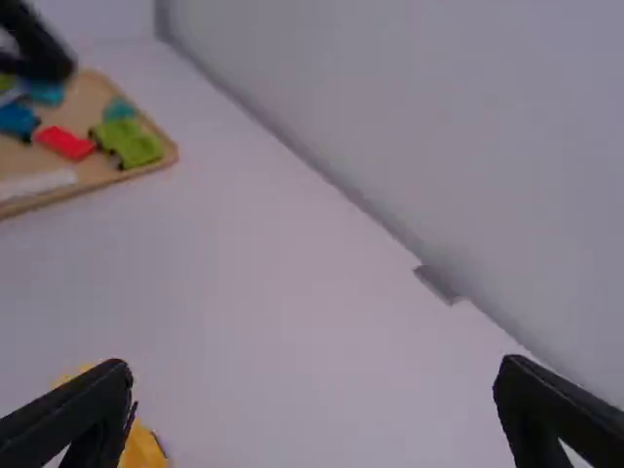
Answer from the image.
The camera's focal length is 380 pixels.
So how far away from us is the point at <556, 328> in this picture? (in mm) 449 millimeters
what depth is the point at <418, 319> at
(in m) 0.452 meters
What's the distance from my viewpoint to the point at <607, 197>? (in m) 0.369 meters
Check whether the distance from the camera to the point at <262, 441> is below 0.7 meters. yes
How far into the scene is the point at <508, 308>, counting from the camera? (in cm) 48.4 centimeters
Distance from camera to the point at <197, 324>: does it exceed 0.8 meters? no
